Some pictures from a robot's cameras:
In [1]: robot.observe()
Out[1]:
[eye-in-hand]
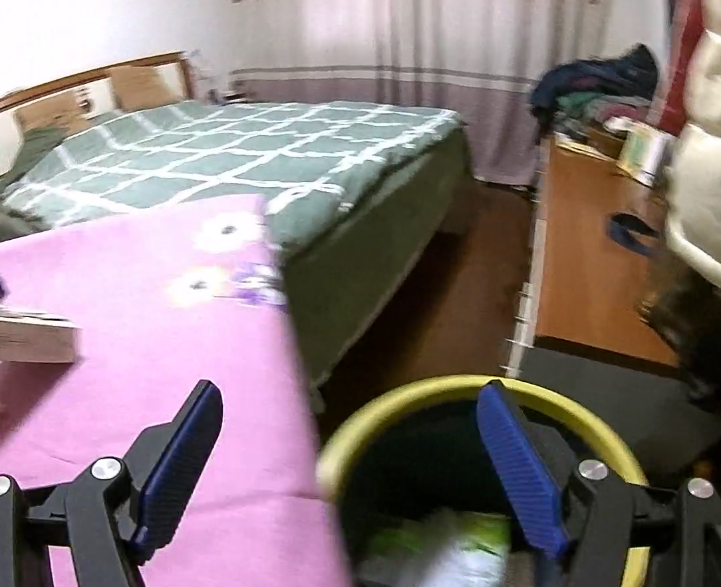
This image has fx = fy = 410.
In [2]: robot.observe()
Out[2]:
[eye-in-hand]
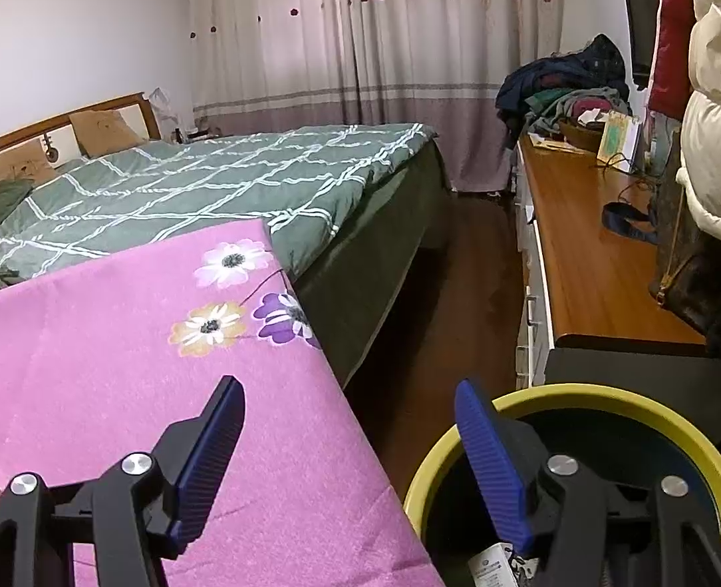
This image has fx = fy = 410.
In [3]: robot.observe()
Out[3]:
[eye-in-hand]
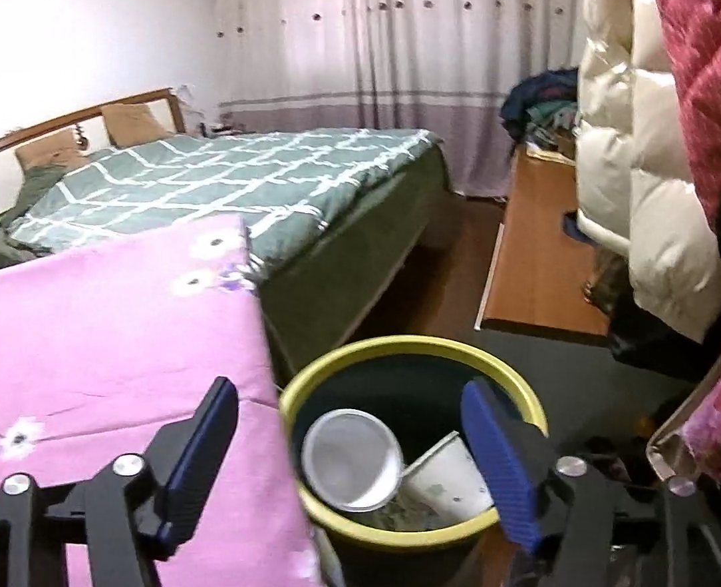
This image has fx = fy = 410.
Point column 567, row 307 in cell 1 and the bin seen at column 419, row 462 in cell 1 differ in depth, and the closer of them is the bin seen at column 419, row 462 in cell 1.
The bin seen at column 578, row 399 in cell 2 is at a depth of 0.270 m.
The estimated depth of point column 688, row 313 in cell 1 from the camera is 0.467 m.
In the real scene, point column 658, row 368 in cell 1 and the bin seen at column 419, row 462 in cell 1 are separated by 0.423 m, point to point.
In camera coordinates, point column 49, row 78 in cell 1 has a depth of 1.681 m.
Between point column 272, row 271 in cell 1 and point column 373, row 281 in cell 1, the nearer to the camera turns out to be point column 272, row 271 in cell 1.
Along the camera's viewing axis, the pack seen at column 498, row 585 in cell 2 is 0.229 m out.
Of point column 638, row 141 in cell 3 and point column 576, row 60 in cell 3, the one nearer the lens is point column 638, row 141 in cell 3.
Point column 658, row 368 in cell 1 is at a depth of 0.484 m.
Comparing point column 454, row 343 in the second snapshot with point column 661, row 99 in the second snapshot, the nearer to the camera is point column 661, row 99 in the second snapshot.
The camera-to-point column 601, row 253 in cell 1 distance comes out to 0.748 m.
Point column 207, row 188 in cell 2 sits 1.364 m from the camera.
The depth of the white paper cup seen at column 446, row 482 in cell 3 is 0.397 m.
